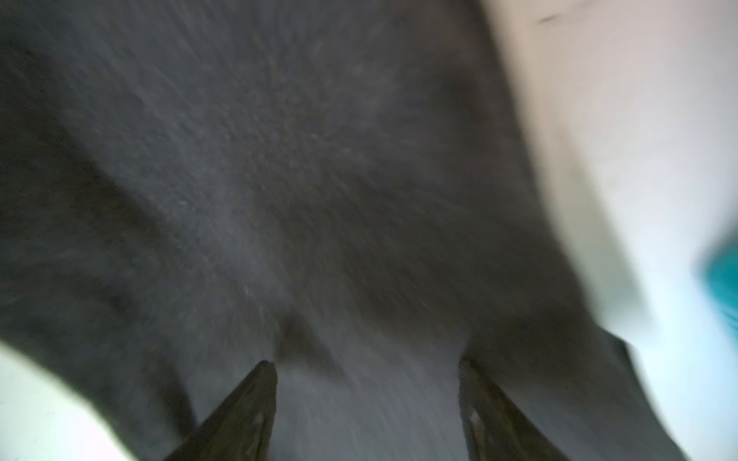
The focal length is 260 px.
| viewer distance to the spot at (464,368) (mm) | 91 |
| the spot at (520,63) depth value (mm) | 113 |
| the spot at (569,56) to the spot at (580,112) dist (mm) | 24 |
| camera depth of the spot at (580,112) (mm) | 120 |
| range the spot at (604,82) to the spot at (560,59) (mm) | 24 |
| the spot at (540,110) to the spot at (520,63) dist (mm) | 22 |
| the spot at (569,56) observed depth (mm) | 112 |
